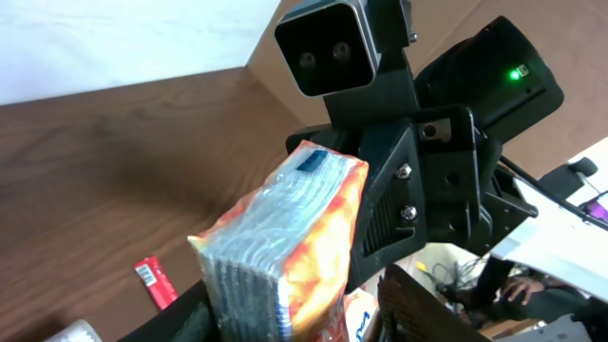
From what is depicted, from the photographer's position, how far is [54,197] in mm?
442

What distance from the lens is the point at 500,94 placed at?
0.189 meters

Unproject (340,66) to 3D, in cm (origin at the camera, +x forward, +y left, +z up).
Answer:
(14.8, -1.6, 5.0)

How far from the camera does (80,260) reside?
1.352ft

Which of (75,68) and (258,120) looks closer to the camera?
(75,68)

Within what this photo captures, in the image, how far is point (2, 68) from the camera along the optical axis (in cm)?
44.4

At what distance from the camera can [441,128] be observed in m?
0.155

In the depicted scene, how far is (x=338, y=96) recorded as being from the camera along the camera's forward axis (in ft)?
0.548

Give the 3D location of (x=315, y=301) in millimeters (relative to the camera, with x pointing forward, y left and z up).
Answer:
(66, -2, -28)

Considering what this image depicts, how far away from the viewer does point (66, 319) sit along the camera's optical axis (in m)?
0.367

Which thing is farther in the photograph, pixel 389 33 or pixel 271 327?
pixel 389 33

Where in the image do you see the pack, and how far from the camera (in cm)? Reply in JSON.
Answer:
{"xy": [286, 238], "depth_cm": 6.5}

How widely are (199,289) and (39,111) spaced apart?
0.616 metres

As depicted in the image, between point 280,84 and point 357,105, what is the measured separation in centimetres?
85.7

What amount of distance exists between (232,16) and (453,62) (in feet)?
2.304

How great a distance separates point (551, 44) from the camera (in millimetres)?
660

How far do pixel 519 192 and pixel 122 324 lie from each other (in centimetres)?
47.2

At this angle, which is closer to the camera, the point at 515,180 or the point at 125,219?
the point at 515,180
